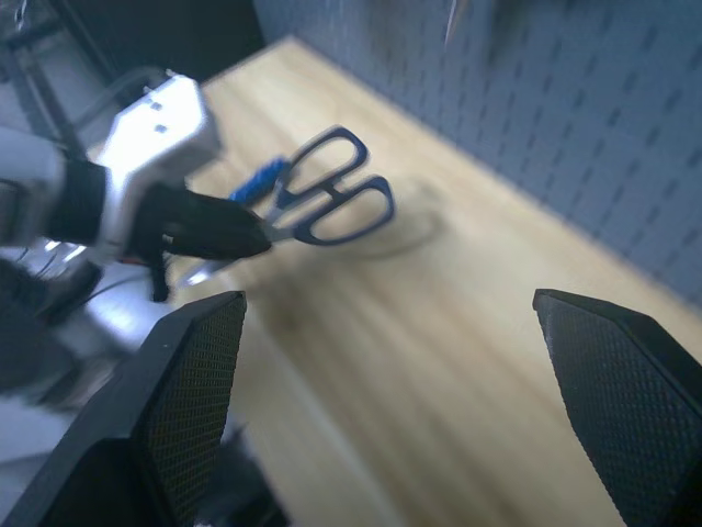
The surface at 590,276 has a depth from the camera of 31.1 cm.
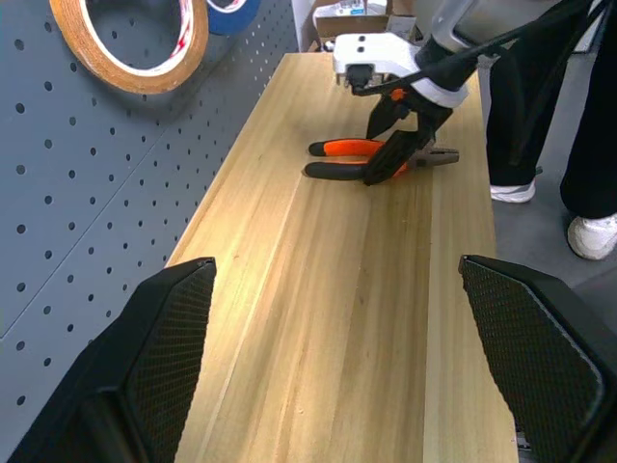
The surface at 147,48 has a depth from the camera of 28.4 cm.
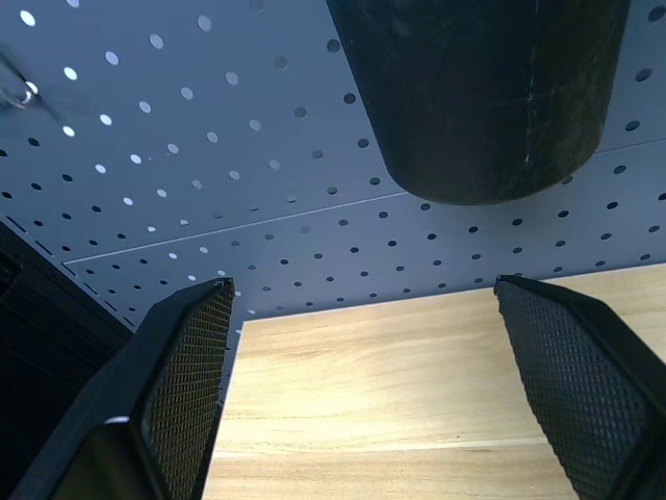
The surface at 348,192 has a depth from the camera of 22.0 cm.
